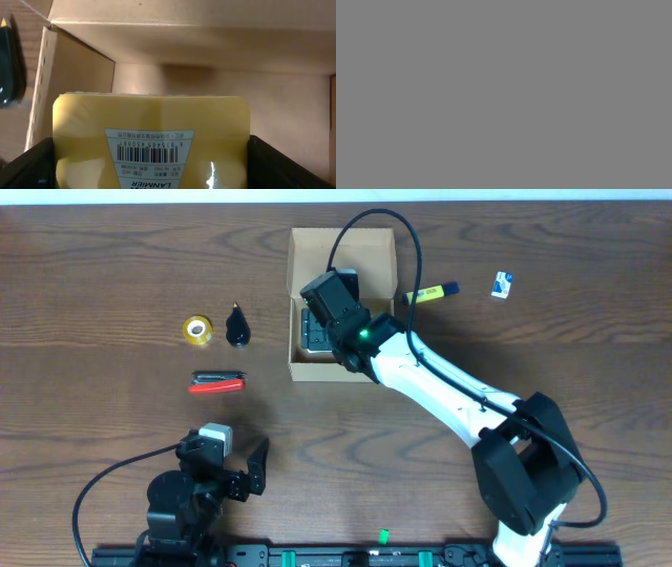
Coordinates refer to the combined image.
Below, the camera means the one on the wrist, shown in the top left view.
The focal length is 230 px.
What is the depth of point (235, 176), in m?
0.08
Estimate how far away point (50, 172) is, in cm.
8.6
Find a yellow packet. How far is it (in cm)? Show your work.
Pixel: (151, 137)
Edge pixels: (55, 146), (245, 150)
Apparent span = sqrt((245 - 55)**2 + (150 - 146)**2) = 190 px
True span ~ 6.9 cm
Depth = focal length * true span / apparent span = 230 * 6.9 / 190 = 8.4 cm
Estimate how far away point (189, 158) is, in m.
0.08
